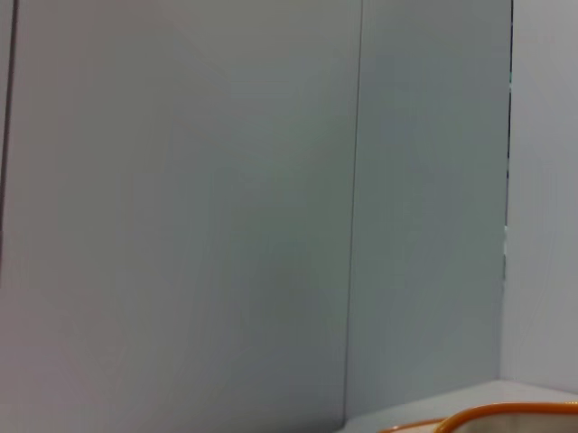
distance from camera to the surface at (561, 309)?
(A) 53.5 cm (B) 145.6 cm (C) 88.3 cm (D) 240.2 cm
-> (C)
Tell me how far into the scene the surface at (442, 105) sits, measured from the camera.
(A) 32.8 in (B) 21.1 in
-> (A)
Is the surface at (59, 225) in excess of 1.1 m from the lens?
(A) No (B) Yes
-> (A)
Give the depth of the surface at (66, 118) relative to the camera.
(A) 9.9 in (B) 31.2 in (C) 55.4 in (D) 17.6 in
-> (D)
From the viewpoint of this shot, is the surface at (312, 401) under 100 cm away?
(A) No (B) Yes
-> (B)
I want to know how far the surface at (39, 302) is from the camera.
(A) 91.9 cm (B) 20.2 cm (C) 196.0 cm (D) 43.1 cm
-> (D)
